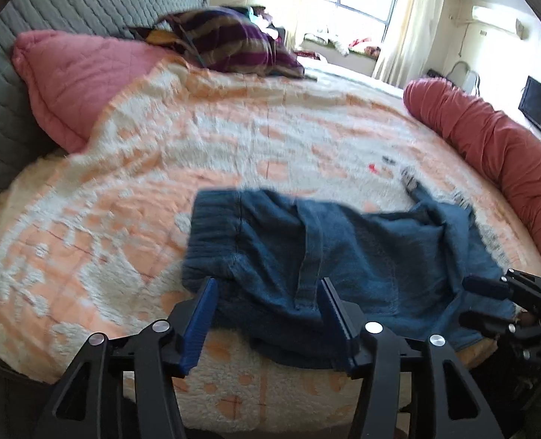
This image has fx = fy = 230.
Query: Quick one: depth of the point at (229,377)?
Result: It's about 0.128 metres away.
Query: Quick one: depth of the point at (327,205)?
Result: It's about 0.226 metres away.
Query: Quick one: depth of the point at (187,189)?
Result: It's about 0.250 metres away.
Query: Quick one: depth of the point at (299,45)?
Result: It's about 2.084 metres away.
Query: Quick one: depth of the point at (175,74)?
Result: It's about 0.414 metres away.
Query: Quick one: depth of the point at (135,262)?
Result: It's about 0.166 metres away.
